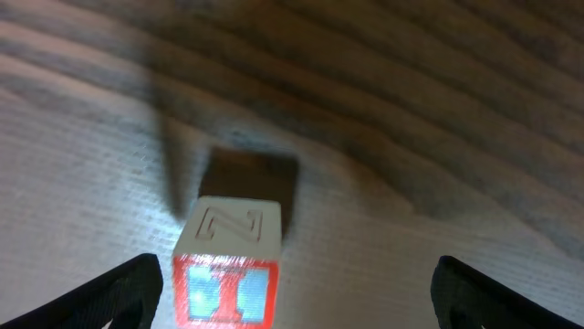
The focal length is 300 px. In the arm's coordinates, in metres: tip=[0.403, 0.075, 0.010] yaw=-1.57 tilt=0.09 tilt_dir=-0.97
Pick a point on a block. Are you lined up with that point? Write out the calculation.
Block: at (225, 255)
Where the gripper would land: (287, 232)
Offset right in the image ≈ -0.018 m
Offset up in the image ≈ 0.015 m, ignoring height (the point only appears below the landing spot because of the viewpoint)
Image right, in the arm's axes = (cos(yaw), sin(yaw)) = (cos(-1.57), sin(-1.57)) = (0.001, -1.000)
Image up, in the arm's axes = (-sin(yaw), cos(yaw)) = (1.000, 0.001)
Move = offset right × image right + offset up × image up = -0.018 × (0.001, -1.000) + 0.015 × (1.000, 0.001) = (0.015, 0.018) m
New position = tip + move = (0.403, 0.075) + (0.015, 0.018) = (0.418, 0.093) m
Length of the move = √(0.015² + 0.018²) = 0.023 m
Lined up (within 0.02 m)? 0.023 ≥ 0.02, so no
